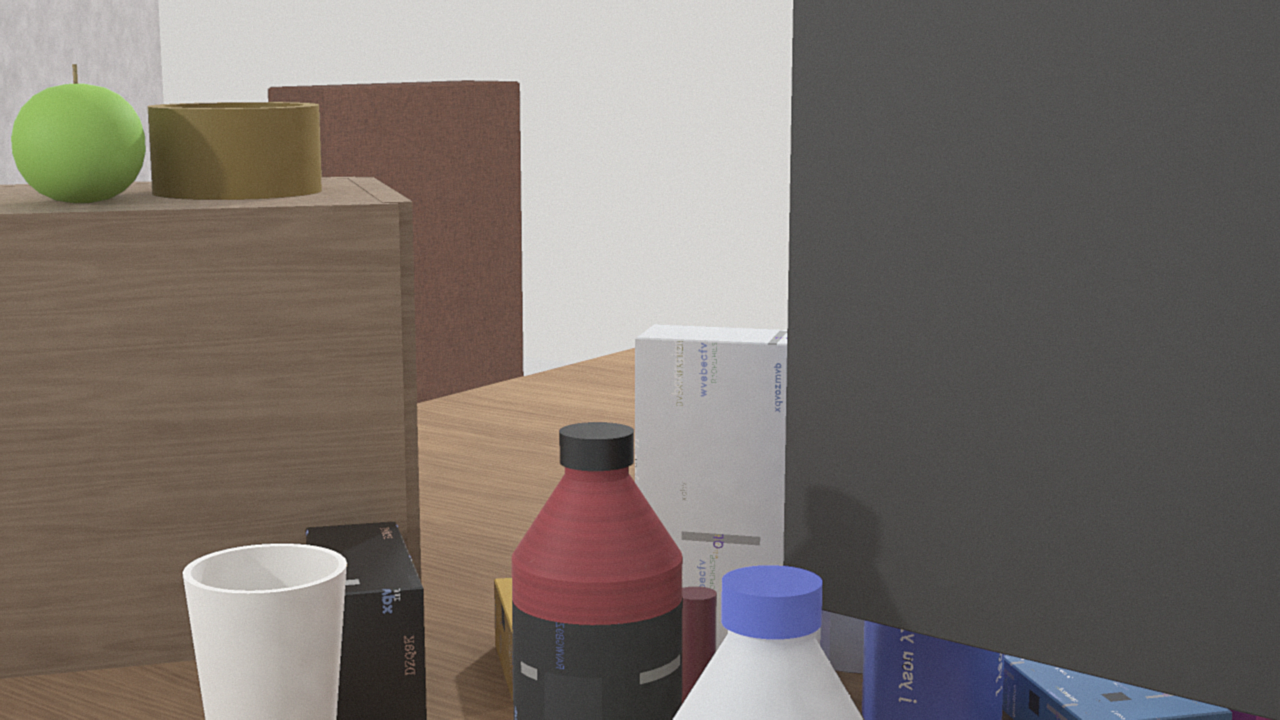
The direct distance between the bottle at pixel x=597, y=593 and the box at pixel x=378, y=623 works out to 185 millimeters.
Relative to the camera, the bottle at pixel x=597, y=593 sits at a depth of 656 millimeters.
Measured from the camera, the box at pixel x=378, y=623 is 803 millimeters away.
The Euclidean distance from the surface at x=391, y=310 to the surface at x=1085, y=689 measures 397 millimeters.
A straight line from the surface at x=43, y=116 to the surface at x=601, y=668 would be 420 millimeters long.
The range from the camera to the surface at x=391, y=310 is 898 millimeters.
The surface at x=43, y=116 sits 854 millimeters from the camera.
